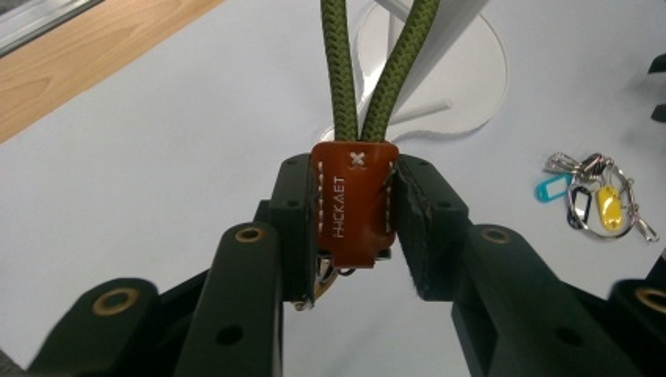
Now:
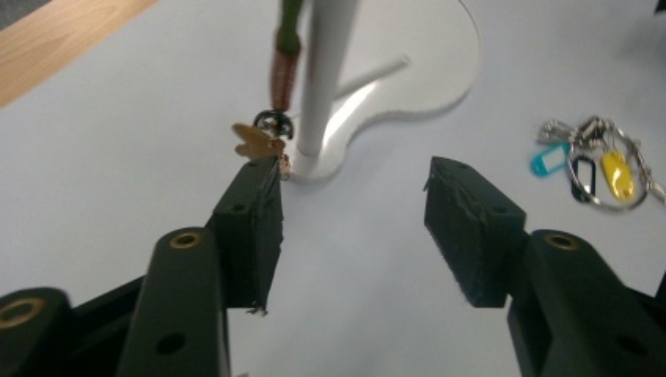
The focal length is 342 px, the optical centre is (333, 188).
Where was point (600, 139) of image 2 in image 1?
[600, 174]
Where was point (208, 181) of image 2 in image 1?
[257, 175]
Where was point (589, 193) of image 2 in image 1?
[581, 220]
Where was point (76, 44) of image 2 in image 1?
[144, 34]
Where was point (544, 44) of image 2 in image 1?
[562, 81]
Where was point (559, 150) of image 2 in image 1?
[563, 180]
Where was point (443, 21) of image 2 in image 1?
[476, 50]
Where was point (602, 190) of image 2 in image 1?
[593, 219]
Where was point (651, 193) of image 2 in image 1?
[635, 226]
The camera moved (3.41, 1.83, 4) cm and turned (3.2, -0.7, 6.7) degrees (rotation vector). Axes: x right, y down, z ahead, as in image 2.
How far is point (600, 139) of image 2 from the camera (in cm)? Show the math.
In image 1: (600, 174)
Lens distortion: small
Without the rotation = (600, 174) rotated by (-3.2, 0.7, -6.7) degrees = (604, 162)
Disparity in y = 162 - 139 = 23 px
Pixels from centre = 162 - 188 = -26 px
Depth = (focal length * move down - pixels from centre * move ahead) / disparity = (342 * 1.83 - (-26) * 4) / 23 = (625.86 - (-104)) / 23 = 729.86 / 23 = 31.7 cm
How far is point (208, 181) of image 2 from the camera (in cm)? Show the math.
In image 1: (257, 175)
Lens distortion: small
Without the rotation = (257, 175) rotated by (-3.2, 0.7, -6.7) degrees = (261, 203)
Disparity in x = 261 - 208 = 53 px
Pixels from centre = 261 - 333 = -72 px
Depth = (focal length * move right - pixels from centre * move ahead) / disparity = (342 * 3.41 - (-72) * 4) / 53 = (1166.22 - (-288)) / 53 = 1454.22 / 53 = 27.4 cm
